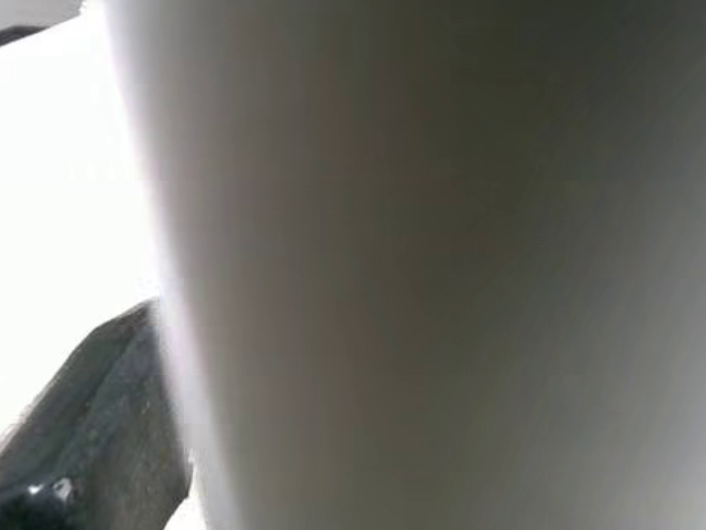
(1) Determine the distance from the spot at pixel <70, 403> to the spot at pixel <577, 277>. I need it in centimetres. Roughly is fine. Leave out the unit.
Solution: 5
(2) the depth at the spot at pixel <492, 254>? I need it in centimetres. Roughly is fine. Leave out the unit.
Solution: 4
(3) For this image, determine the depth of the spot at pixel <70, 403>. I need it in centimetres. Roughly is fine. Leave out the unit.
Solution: 6
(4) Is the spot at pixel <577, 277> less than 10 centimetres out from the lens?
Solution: Yes
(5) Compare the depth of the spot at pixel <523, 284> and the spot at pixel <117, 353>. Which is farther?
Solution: spot at pixel <117, 353>
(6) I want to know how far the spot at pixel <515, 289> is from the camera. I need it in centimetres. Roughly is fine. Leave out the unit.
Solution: 4
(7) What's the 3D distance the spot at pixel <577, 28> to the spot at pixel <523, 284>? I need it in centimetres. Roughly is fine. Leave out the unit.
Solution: 2
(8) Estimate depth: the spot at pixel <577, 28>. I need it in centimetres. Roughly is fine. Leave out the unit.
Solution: 4
